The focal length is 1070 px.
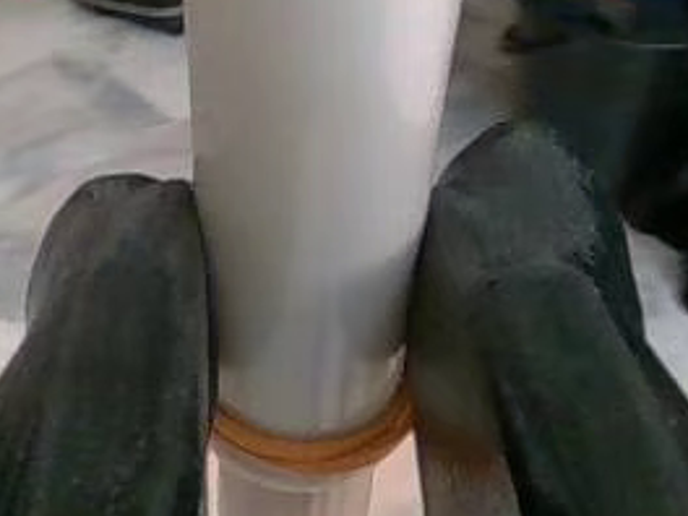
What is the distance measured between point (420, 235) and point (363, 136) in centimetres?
1.6

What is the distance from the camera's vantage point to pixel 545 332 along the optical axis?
0.247 feet

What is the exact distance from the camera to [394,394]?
0.105 metres

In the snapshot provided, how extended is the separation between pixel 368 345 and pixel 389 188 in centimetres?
1.8

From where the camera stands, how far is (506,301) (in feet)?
0.261

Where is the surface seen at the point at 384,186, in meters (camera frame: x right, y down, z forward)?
(0.003, -0.006, 0.084)

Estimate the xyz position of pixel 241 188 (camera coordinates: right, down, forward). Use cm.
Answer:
(-0.8, -0.6, 8.4)

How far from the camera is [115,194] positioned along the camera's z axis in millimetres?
87

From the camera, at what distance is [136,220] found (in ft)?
0.270

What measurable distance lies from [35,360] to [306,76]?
0.091 feet

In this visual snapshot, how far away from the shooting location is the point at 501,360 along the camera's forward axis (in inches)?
2.95

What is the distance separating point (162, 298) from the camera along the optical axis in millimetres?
75

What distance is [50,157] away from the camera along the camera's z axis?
1.324 metres

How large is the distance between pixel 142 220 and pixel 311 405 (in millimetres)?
27

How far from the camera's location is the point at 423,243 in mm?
93

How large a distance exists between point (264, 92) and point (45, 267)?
23 mm

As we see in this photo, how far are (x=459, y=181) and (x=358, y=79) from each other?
0.023m

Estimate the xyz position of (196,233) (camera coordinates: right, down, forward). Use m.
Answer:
(-0.012, -0.002, 0.086)
